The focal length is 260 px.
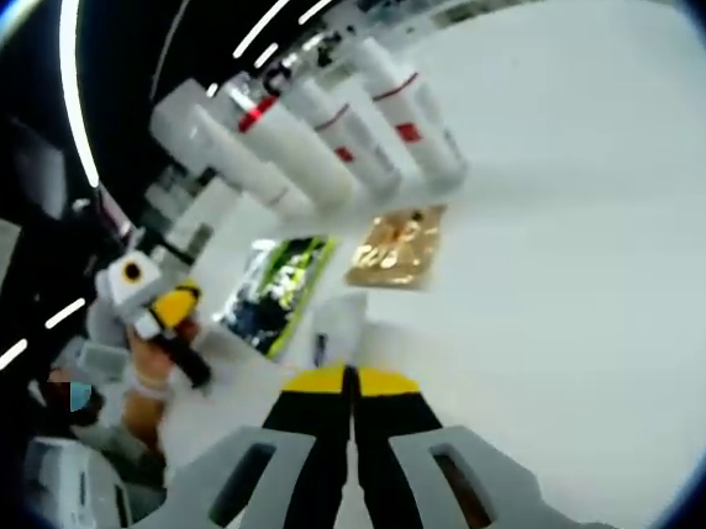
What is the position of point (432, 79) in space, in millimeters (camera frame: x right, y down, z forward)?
(122, -281, 314)

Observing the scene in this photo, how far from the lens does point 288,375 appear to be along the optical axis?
0.174m

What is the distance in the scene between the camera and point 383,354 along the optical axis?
138mm

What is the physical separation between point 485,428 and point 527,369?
0.031 m

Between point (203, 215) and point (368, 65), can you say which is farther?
point (203, 215)

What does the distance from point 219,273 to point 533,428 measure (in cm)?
45.6

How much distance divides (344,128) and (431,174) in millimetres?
72

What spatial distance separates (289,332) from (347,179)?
0.546ft

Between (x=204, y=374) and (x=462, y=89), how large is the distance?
1.469 feet

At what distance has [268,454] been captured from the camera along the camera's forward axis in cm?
5.5

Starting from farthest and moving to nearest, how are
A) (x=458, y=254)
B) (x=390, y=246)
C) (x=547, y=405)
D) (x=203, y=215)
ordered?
(x=203, y=215), (x=390, y=246), (x=458, y=254), (x=547, y=405)

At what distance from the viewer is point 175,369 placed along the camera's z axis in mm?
330

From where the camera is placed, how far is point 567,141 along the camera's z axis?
4.74 inches

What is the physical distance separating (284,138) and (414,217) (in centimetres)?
13.8

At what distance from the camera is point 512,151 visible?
5.94 inches

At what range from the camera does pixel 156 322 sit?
0.198 m

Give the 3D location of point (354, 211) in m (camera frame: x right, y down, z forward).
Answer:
(0.002, -0.048, 0.236)

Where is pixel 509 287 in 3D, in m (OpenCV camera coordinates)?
(0.076, 0.012, 0.112)

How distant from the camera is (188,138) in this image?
335.6cm

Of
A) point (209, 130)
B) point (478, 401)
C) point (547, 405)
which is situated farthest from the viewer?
point (209, 130)

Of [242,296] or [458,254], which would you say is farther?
[242,296]

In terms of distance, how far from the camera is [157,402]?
293 mm

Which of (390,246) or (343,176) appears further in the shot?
(343,176)
